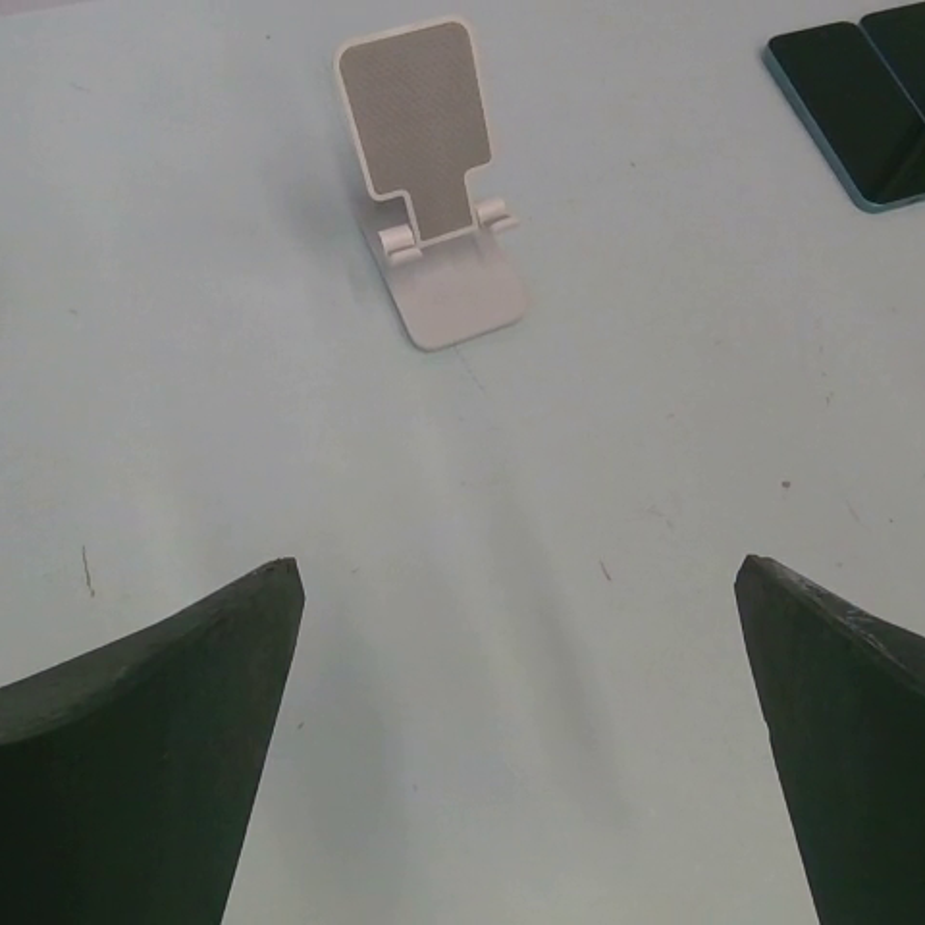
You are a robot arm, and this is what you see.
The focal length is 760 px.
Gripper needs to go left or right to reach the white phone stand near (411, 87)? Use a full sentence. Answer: The side of the gripper that the white phone stand is on is the left.
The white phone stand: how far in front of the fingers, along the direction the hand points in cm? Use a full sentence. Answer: In the pointing direction, the distance still to close between the jaws and the white phone stand is 26.1 cm.
